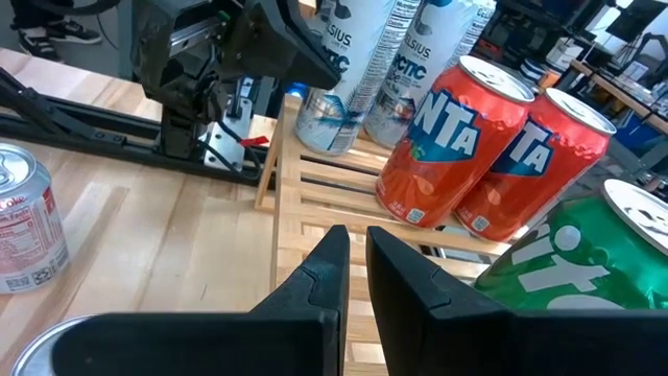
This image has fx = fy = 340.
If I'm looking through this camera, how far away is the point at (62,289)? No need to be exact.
30 centimeters
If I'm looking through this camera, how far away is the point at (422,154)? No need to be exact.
23 centimeters
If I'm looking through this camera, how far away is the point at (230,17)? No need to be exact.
21 centimeters
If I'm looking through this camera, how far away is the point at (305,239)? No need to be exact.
23 centimeters
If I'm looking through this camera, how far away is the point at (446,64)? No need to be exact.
29 centimeters
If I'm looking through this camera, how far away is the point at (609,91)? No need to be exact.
271 centimeters
